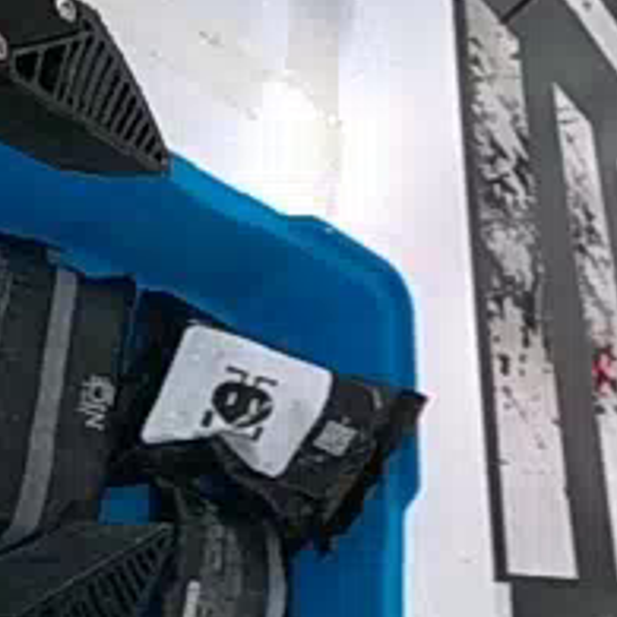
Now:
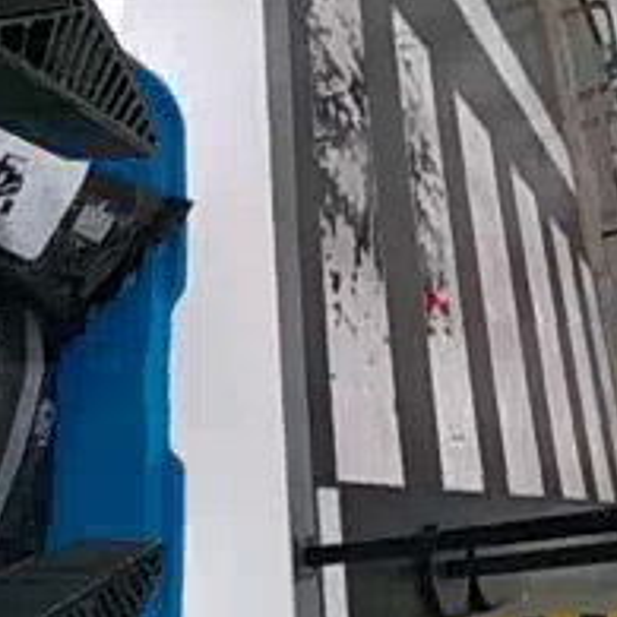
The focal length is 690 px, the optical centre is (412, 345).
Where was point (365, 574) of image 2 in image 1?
out of view
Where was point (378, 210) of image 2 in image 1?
[544, 288]
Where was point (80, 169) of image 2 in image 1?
[324, 379]
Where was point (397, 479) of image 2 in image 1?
[569, 571]
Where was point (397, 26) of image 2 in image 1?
[558, 102]
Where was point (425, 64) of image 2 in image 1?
[587, 136]
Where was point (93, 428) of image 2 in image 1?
out of view
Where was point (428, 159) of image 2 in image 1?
[593, 231]
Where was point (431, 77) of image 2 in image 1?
[594, 148]
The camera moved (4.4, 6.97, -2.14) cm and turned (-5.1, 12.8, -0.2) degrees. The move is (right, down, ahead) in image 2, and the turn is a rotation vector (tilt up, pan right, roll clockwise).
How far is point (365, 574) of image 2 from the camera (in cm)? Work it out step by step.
Same point in image 1: out of view, so can't triangulate
Depth by eye ≈ 196.2 cm
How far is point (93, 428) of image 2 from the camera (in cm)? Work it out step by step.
Same point in image 1: out of view, so can't triangulate
Depth by eye ≈ 32.1 cm
